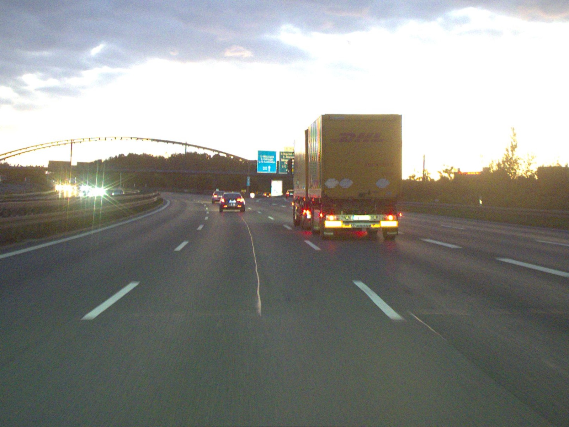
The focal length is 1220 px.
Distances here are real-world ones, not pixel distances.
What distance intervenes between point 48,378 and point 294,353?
2575 millimetres

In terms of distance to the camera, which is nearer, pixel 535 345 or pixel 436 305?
pixel 535 345

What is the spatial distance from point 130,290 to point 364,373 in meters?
9.14

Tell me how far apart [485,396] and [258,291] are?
370 inches

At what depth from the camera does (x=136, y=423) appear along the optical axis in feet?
26.4

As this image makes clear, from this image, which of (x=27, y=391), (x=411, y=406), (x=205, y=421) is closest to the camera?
(x=205, y=421)

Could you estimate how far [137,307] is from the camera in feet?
52.9

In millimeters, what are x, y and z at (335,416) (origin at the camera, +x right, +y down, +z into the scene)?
(348, 1375, 8318)

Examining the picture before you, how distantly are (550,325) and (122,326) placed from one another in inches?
191

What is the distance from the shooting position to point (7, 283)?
67.3ft

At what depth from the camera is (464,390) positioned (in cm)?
937

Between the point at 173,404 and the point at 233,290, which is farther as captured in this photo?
the point at 233,290

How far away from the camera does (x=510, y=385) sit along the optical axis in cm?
965

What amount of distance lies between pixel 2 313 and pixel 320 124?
3126cm

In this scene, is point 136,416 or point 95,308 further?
point 95,308

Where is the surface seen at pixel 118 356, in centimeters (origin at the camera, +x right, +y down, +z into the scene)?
(-156, 134, 1143)

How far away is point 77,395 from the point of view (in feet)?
30.1

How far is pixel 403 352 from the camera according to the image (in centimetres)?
1152

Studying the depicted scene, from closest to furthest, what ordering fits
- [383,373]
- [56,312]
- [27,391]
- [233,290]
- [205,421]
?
[205,421] → [27,391] → [383,373] → [56,312] → [233,290]

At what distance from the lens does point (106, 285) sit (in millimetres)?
19848

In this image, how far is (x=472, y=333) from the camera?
13069 mm

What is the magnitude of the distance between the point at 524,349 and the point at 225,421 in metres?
4.54

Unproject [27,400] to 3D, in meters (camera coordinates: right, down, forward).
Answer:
(-1.90, 1.37, 8.95)
